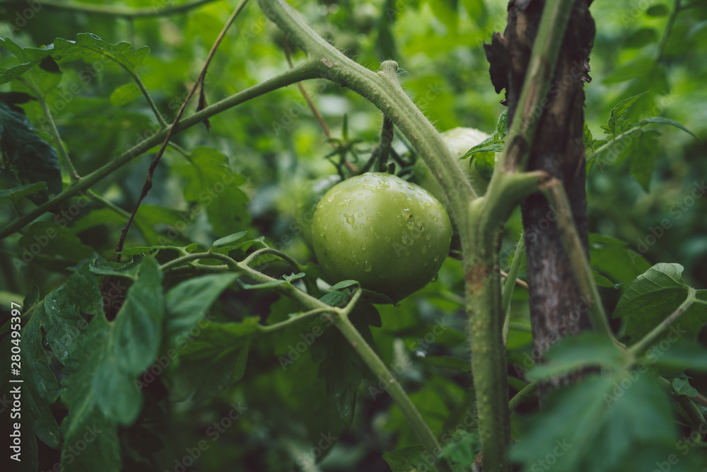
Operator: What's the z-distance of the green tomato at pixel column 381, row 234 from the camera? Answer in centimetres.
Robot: Maybe 29.0 cm.
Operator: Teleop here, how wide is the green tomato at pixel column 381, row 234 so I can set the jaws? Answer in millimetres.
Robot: 60 mm wide.
